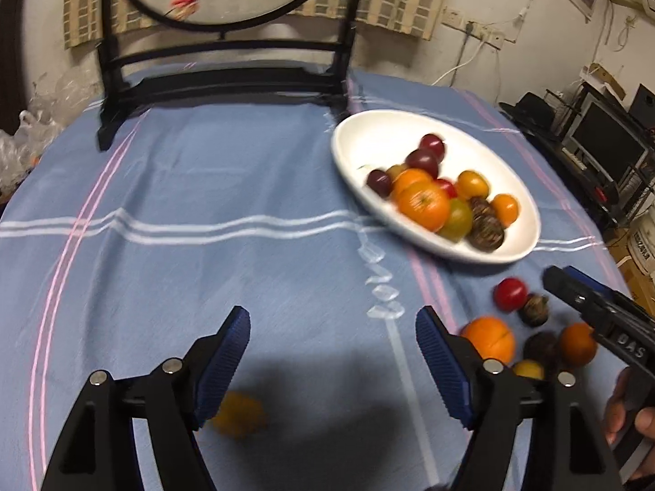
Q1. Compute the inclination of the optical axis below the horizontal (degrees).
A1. 51 degrees.

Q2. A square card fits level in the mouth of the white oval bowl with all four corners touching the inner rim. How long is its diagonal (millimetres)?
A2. 246 mm.

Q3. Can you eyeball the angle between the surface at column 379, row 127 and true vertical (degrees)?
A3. 54 degrees.

